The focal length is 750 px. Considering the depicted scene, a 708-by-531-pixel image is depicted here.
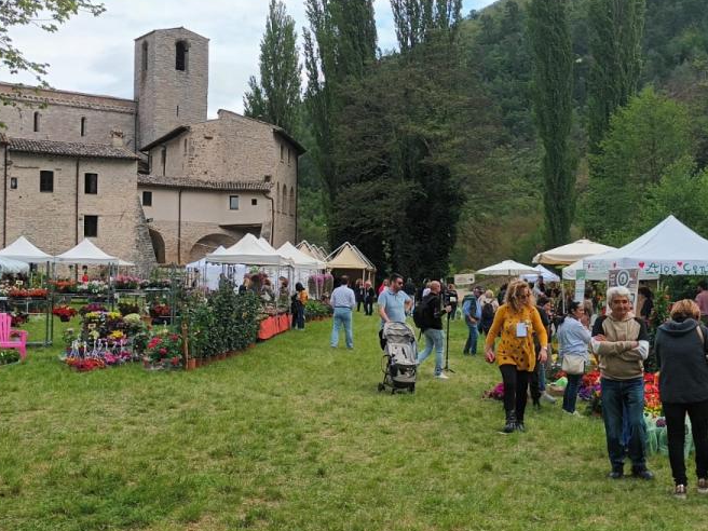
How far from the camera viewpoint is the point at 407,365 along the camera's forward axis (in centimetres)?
1055

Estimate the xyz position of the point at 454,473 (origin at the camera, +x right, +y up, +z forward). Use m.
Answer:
(0.85, -1.75, 6.36)

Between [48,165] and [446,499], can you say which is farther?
[48,165]

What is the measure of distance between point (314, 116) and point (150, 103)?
17506 mm

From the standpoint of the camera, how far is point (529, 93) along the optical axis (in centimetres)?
4000

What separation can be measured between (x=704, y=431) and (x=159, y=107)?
53.9 m

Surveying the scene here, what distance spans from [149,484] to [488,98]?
126 feet

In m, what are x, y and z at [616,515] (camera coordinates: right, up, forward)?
(1.86, -1.77, 5.31)

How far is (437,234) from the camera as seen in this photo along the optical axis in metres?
39.2

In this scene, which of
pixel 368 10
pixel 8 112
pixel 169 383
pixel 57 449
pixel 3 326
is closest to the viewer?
pixel 57 449

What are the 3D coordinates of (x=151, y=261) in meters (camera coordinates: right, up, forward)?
(-11.61, 0.22, 43.68)

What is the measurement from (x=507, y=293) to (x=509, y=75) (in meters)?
62.2

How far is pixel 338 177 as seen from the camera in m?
41.8

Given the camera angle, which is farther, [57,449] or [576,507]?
[57,449]

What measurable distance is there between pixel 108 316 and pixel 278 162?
35.9 m

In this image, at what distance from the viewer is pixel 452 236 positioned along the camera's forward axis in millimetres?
39690

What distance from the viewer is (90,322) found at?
45.3ft

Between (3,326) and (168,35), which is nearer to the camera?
(3,326)

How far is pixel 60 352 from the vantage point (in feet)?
46.1

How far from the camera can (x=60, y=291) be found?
2342 cm

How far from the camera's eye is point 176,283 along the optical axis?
1421 centimetres

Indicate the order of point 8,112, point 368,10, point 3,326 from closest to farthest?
point 3,326 < point 368,10 < point 8,112

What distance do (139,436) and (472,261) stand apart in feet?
139
